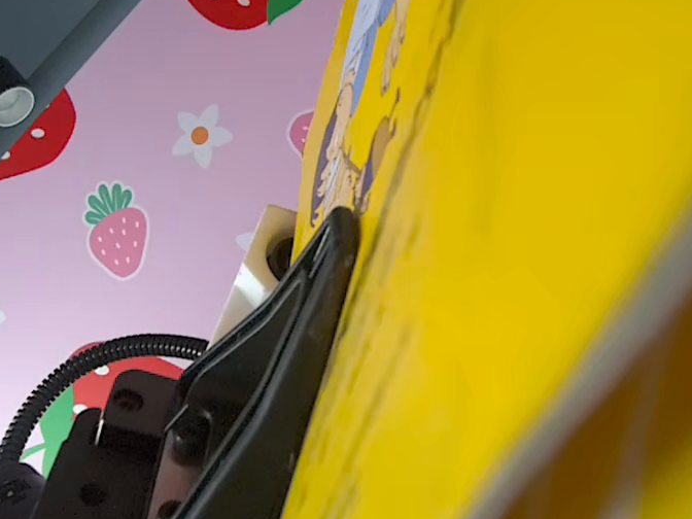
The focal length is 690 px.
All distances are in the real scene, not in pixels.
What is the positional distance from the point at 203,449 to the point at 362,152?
0.074 meters

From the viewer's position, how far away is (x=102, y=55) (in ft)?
2.423

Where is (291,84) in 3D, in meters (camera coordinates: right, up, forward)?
(-0.057, 0.168, 0.703)

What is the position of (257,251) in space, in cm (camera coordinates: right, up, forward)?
(-2.9, 0.3, 22.6)

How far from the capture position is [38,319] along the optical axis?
69.8 cm

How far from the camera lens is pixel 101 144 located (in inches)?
28.36

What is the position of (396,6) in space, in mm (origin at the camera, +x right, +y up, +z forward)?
(10, 49, 144)

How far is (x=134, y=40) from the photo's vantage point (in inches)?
28.96

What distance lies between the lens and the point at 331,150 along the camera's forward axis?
17.7cm

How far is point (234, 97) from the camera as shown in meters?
0.709

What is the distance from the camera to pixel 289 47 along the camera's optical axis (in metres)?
0.710

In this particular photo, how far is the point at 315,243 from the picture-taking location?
0.132 m

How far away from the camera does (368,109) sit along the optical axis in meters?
0.146
